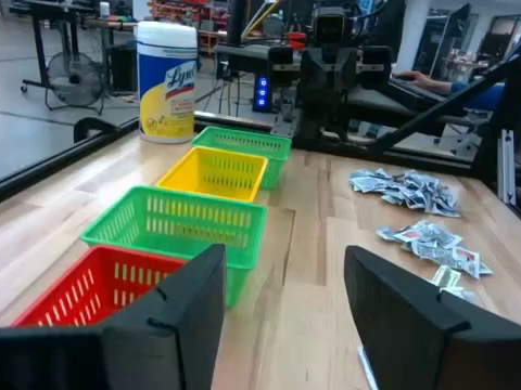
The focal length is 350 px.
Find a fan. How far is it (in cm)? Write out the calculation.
Position in the image: (73, 69)
Edges: (49, 80), (101, 80)
Apparent size = 101 - 49 = 52 px
Physical size ≈ 49.8 cm
Depth = focal length × physical size / apparent size = 350 × 49.8 / 52 = 335.2 cm
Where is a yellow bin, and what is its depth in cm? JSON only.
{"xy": [220, 173], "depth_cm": 49.8}
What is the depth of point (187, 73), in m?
0.64
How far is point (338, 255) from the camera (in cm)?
35.2
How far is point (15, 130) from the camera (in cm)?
256.2
